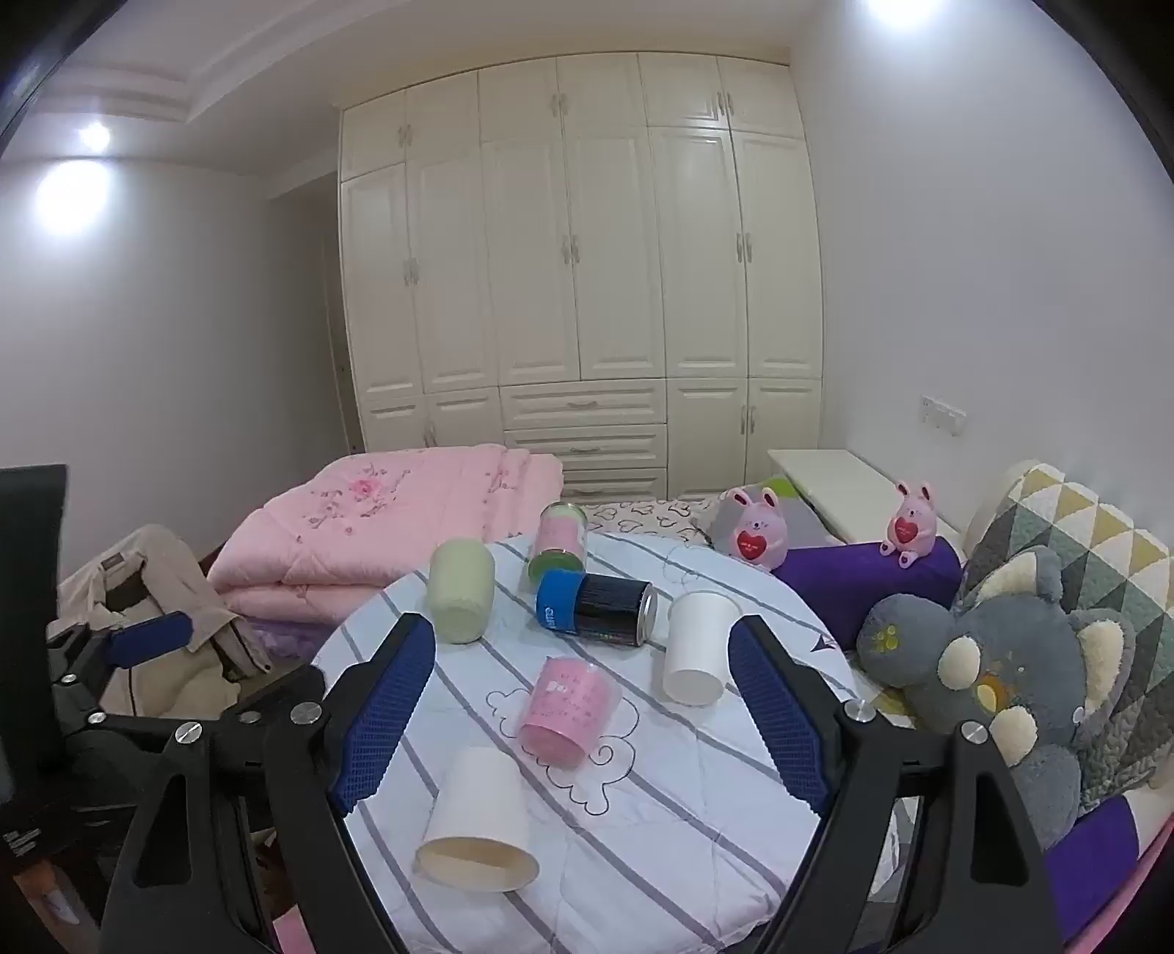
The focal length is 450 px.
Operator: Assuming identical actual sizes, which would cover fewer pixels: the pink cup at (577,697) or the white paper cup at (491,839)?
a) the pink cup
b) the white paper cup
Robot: a) the pink cup
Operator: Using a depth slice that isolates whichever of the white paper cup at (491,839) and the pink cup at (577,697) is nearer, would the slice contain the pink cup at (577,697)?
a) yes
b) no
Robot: b) no
